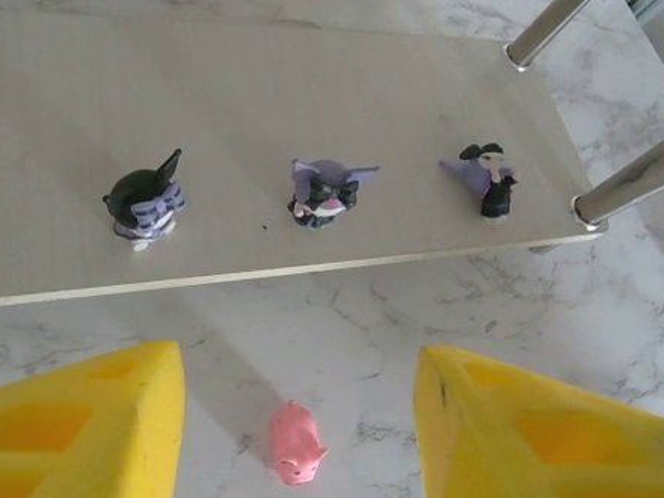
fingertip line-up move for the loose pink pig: left 0 cm, down 25 cm
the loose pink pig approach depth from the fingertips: 17 cm
